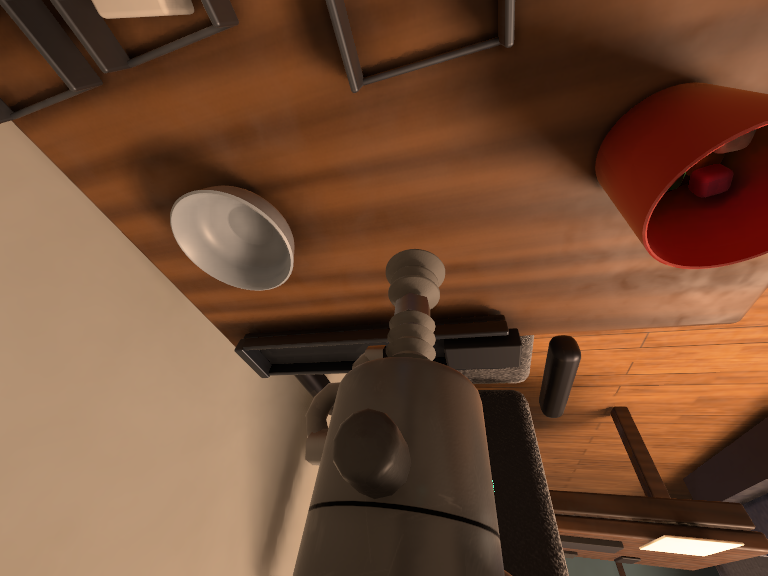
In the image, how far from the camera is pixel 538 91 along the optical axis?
0.197 metres

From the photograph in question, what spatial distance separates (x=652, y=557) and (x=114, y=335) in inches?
87.62

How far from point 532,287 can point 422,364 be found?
0.287 metres

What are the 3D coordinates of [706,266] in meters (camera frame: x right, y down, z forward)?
(0.193, -0.013, 0.177)

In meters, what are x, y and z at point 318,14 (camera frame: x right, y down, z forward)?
(-0.041, -0.170, 0.183)

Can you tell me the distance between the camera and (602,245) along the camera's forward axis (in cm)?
27.0

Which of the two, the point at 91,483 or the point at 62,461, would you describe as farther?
the point at 91,483

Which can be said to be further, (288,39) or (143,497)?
(143,497)

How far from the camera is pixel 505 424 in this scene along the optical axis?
2.579 feet

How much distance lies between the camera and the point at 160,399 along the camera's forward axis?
504mm

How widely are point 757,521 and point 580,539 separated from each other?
1877 millimetres

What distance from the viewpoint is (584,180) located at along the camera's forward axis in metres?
0.232

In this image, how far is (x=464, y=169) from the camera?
0.238 metres

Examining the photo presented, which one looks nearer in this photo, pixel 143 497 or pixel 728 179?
pixel 728 179

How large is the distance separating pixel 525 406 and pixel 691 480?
9.561 feet

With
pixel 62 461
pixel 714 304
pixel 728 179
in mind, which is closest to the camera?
pixel 728 179

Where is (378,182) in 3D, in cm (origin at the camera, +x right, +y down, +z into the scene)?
(-0.5, -9.1, 25.4)

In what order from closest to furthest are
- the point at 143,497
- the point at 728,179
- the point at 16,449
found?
the point at 728,179 < the point at 16,449 < the point at 143,497

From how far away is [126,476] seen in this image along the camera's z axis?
0.445 m

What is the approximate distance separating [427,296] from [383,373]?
0.157 feet

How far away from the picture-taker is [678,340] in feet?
4.725

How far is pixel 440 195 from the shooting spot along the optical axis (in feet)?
0.837

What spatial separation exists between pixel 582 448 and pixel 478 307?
9.536ft
